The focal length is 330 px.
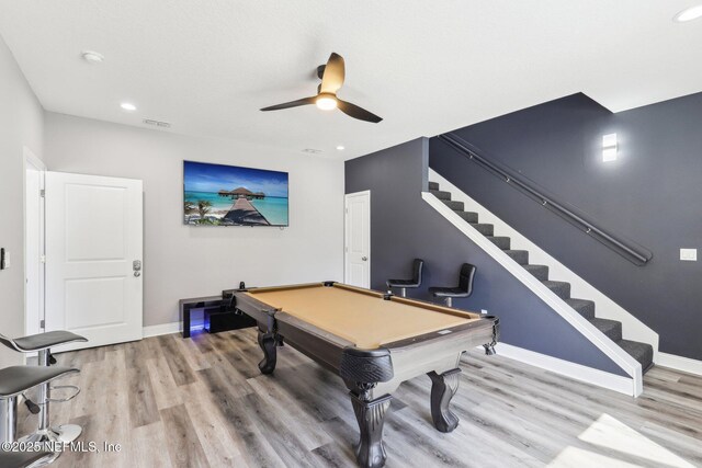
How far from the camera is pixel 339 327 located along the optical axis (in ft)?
6.97

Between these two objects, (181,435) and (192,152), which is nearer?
(181,435)

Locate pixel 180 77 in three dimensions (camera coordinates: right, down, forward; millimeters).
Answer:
(-1516, -1395, 2924)

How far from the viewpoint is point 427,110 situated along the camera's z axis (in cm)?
370

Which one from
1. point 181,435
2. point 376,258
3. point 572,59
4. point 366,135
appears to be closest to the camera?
point 181,435

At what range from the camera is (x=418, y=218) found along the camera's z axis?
4.82 m

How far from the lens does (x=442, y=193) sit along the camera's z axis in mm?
5277

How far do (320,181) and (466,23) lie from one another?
396 centimetres

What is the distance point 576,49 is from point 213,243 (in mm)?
4621

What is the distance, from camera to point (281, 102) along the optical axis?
3.51 metres

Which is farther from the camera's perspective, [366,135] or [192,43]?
[366,135]

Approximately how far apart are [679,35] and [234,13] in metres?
3.01

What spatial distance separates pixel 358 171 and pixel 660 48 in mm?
4104

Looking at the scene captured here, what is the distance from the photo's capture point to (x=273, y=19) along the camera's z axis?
84.4 inches

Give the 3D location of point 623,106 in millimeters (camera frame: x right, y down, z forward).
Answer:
(2912, -1359, 3514)

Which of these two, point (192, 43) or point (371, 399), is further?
point (192, 43)

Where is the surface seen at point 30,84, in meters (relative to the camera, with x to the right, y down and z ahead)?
(-2.99, -1.39, 3.06)

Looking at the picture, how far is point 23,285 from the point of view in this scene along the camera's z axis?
2842 mm

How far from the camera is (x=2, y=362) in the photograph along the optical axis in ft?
7.33

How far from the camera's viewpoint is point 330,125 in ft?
13.8

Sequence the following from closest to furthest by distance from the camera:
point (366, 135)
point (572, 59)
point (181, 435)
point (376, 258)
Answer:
1. point (181, 435)
2. point (572, 59)
3. point (366, 135)
4. point (376, 258)

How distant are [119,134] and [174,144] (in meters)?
0.63

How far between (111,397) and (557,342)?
408 centimetres
